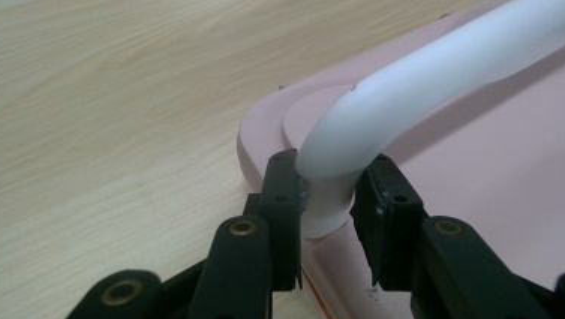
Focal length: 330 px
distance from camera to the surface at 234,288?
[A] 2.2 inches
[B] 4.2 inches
[A] 2.2 inches
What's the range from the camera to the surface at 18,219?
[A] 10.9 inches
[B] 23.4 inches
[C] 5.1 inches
[A] 10.9 inches
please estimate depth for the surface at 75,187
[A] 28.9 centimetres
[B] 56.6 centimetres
[A] 28.9 centimetres
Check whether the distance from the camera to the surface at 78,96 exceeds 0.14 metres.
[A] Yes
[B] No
[A] Yes
